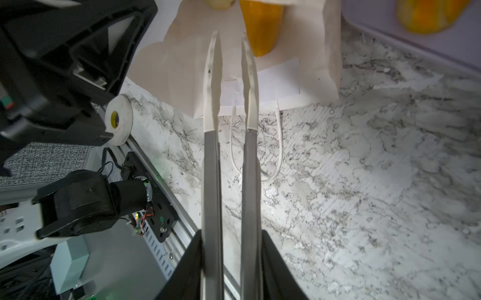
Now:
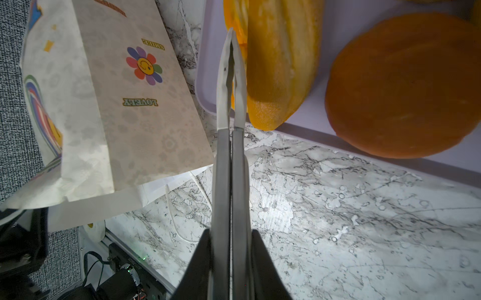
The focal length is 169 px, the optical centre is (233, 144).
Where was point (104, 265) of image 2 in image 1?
[116, 169]
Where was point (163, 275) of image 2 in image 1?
[182, 202]
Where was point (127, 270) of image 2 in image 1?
[143, 182]
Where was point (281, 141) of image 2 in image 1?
[442, 89]
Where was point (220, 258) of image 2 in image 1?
on the gripper
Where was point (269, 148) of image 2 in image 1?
[416, 94]
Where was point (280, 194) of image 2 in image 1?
[404, 155]
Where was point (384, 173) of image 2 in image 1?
out of view
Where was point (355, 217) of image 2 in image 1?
out of view
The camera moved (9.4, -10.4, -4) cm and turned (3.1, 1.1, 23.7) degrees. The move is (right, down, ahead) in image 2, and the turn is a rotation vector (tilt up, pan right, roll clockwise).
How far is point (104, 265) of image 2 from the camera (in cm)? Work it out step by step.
Match in image 1: (116, 169)
Lens distortion: small, but non-square pixels can throw off triangulation
Depth ≈ 45.0 cm
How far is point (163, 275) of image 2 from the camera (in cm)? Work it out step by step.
Match in image 1: (182, 202)
Lens distortion: small, but non-square pixels can throw off triangulation
Depth ≈ 34.5 cm
